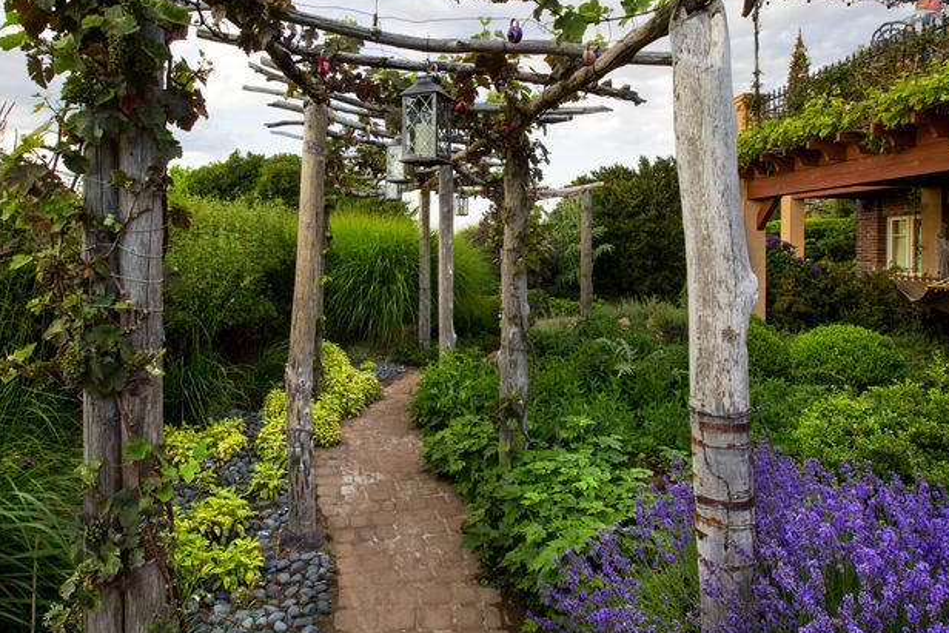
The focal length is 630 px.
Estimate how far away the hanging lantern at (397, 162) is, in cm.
604.3
